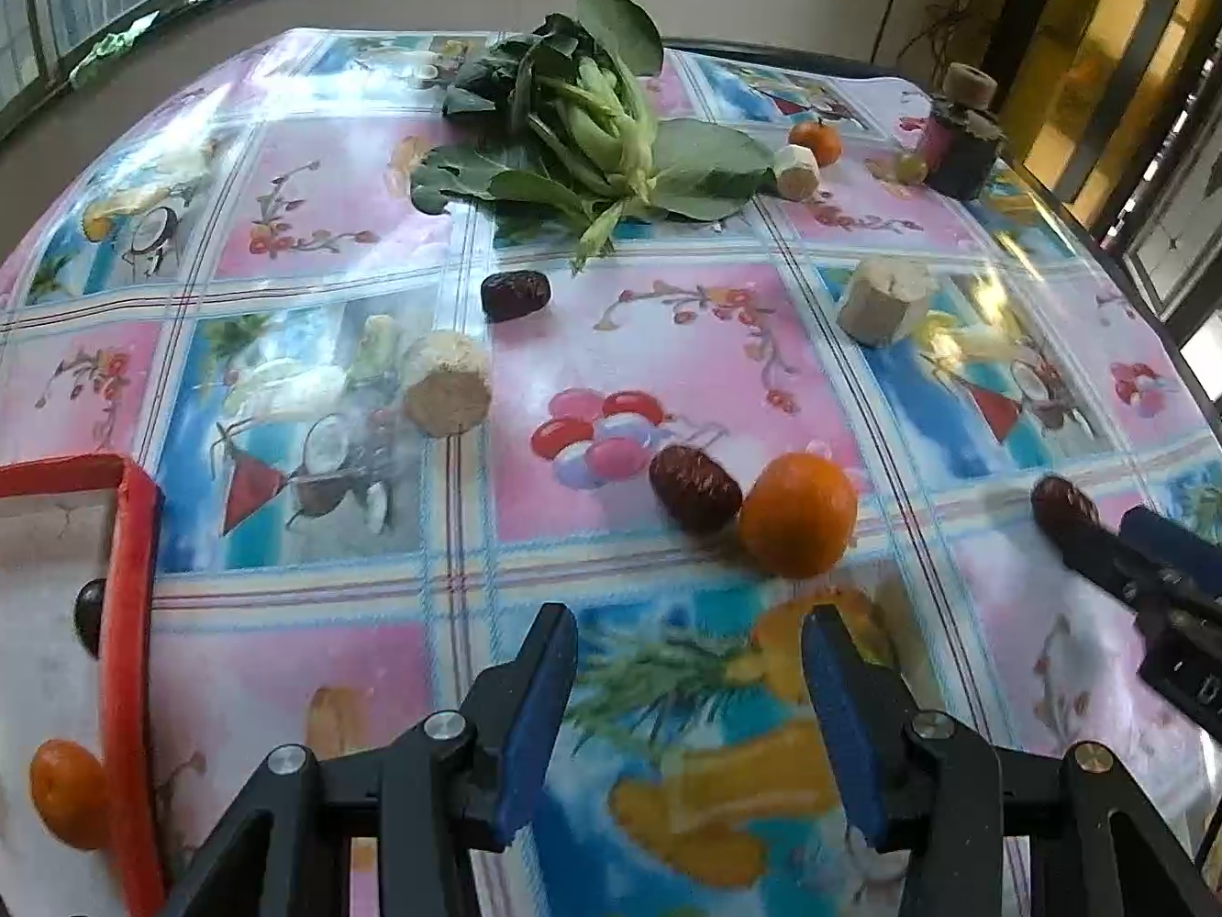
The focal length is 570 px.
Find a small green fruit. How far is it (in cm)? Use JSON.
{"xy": [910, 167], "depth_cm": 30.1}
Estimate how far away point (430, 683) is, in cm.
13.1
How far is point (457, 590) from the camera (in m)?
0.146
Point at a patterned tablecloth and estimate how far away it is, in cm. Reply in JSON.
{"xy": [348, 217], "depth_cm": 21.6}
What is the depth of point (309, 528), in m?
0.146
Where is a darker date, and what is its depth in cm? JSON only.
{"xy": [514, 294], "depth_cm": 18.9}
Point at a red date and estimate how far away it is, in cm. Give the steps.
Position in the image: (694, 489)
Endpoints: (656, 453), (729, 526)
Size in the image = √((729 − 656)² + (526 − 453)²) = 103 px
Physical size ≈ 2.9 cm
Distance from the camera = focal length × physical size / size in the image = 570 × 2.9 / 103 = 16.0 cm
